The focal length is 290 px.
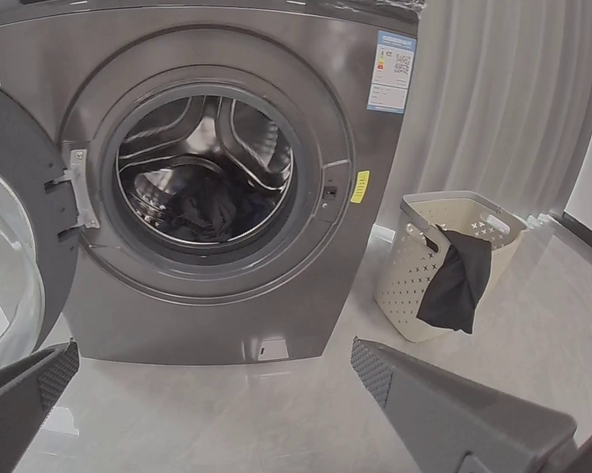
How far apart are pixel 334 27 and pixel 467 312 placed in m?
0.628

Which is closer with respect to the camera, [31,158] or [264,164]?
[31,158]

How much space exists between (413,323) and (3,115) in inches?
38.18

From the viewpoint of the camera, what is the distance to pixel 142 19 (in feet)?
0.813

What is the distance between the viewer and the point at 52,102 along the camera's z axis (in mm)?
263

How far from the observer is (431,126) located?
1087mm

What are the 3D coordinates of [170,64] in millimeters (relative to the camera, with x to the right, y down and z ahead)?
(-146, -215, 296)

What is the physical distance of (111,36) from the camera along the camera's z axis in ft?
0.806

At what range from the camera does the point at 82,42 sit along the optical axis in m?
0.236

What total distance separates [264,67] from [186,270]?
1.135 ft

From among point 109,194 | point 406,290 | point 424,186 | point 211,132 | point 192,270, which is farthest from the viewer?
point 424,186

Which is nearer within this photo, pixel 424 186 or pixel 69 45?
pixel 69 45

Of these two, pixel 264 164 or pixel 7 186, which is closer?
pixel 7 186

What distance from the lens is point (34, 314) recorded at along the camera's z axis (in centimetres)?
22.7

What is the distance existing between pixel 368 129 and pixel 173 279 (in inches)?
15.87

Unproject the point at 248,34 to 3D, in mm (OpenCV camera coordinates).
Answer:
(-45, -245, 302)

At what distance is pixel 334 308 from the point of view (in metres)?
0.634

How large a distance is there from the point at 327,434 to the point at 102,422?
478 millimetres

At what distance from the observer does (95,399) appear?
0.500m

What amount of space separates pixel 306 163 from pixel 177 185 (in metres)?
0.372

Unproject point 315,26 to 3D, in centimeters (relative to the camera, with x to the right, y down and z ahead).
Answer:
(3.9, -25.9, 31.5)

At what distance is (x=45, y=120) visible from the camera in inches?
10.68

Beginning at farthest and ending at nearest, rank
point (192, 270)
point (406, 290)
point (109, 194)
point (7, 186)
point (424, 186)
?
1. point (424, 186)
2. point (406, 290)
3. point (192, 270)
4. point (109, 194)
5. point (7, 186)
